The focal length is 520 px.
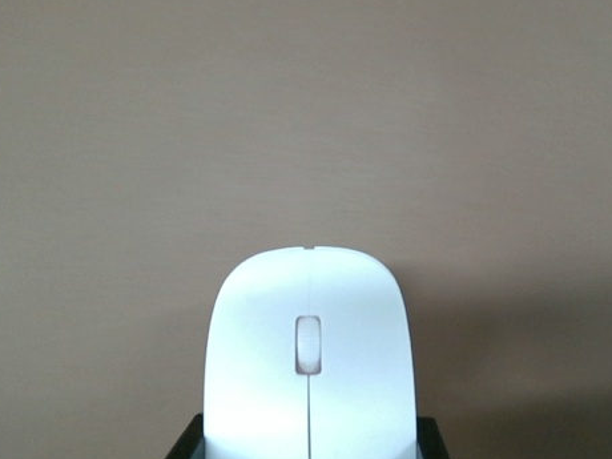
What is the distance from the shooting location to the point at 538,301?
0.689ft

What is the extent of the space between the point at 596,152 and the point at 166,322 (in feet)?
0.656

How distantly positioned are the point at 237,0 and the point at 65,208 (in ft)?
0.395

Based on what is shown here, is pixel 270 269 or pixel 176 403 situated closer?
pixel 270 269

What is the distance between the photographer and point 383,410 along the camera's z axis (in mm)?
136

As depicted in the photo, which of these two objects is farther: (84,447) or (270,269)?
(84,447)

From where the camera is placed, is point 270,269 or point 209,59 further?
point 209,59

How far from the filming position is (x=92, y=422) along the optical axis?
0.237 m

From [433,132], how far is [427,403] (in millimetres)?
116

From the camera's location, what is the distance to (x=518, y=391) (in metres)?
0.210

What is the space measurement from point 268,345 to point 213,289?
9.2cm

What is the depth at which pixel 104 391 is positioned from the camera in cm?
23.7

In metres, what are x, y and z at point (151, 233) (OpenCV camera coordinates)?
(-0.069, 0.002, 0.236)

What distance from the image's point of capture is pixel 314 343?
0.143 meters

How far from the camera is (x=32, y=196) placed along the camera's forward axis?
24.4 cm

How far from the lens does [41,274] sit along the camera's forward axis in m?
0.242

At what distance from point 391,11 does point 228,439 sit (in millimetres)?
182

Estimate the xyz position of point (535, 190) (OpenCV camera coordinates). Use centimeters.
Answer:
(9.7, -1.6, 21.2)

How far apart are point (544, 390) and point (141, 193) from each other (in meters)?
0.195

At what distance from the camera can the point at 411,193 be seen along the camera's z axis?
0.219 meters

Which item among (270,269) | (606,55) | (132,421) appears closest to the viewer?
(270,269)

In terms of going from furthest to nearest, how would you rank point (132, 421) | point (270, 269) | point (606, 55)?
point (132, 421) > point (606, 55) > point (270, 269)

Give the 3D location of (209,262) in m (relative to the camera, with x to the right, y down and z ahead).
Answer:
(-0.042, 0.015, 0.231)
